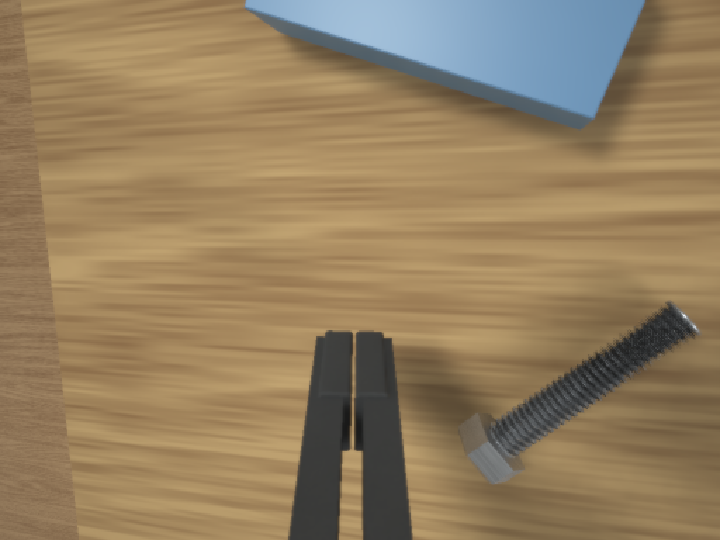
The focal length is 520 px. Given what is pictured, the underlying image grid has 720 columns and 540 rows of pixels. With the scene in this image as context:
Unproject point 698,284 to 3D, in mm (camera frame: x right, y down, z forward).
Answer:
(94, 4, 145)

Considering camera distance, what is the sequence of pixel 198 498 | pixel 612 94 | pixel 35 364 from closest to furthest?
1. pixel 612 94
2. pixel 198 498
3. pixel 35 364

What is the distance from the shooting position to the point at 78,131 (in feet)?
0.631

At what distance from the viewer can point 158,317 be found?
0.195m

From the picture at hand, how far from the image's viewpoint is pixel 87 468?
21.5cm

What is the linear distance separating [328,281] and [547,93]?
87mm

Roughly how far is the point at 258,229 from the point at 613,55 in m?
0.116

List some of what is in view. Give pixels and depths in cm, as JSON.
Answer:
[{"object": "bolt", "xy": [568, 395], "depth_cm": 14.6}]

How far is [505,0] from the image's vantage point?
0.410ft

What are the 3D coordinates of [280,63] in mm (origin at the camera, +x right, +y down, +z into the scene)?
(-26, -66, 168)

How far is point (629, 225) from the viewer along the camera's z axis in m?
0.147

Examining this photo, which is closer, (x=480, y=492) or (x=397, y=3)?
(x=397, y=3)

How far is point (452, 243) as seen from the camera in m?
0.162

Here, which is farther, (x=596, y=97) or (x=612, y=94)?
(x=612, y=94)

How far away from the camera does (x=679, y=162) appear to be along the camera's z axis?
142mm

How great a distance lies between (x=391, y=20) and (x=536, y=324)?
9.5cm

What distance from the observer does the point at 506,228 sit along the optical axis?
0.513 ft

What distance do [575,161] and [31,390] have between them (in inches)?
64.05
